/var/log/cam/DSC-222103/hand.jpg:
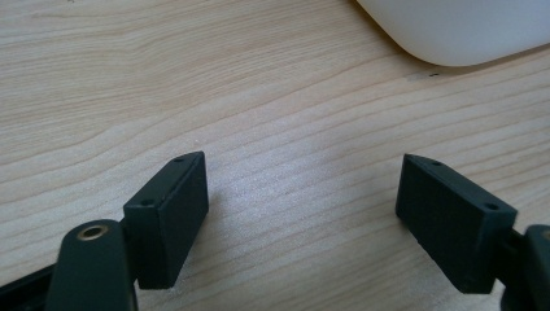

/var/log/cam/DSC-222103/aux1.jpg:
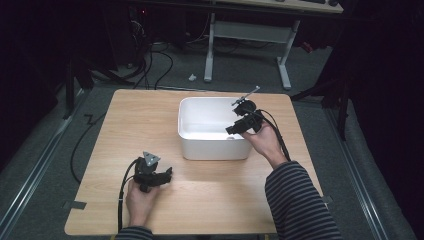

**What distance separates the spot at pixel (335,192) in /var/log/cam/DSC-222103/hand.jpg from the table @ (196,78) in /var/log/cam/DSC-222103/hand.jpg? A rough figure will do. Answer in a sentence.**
The distance from the spot at pixel (335,192) in /var/log/cam/DSC-222103/hand.jpg to the table @ (196,78) in /var/log/cam/DSC-222103/hand.jpg is 9 cm.

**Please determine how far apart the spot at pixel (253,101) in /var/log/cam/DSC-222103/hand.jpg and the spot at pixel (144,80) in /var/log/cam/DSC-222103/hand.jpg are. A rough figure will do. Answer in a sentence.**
The segment joining the spot at pixel (253,101) in /var/log/cam/DSC-222103/hand.jpg and the spot at pixel (144,80) in /var/log/cam/DSC-222103/hand.jpg has a length of 6 cm.

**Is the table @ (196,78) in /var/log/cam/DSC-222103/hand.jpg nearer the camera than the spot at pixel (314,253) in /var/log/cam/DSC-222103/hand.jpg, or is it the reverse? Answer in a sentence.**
Comparing the table @ (196,78) in /var/log/cam/DSC-222103/hand.jpg with the spot at pixel (314,253) in /var/log/cam/DSC-222103/hand.jpg, the nearer to the camera is the spot at pixel (314,253) in /var/log/cam/DSC-222103/hand.jpg.

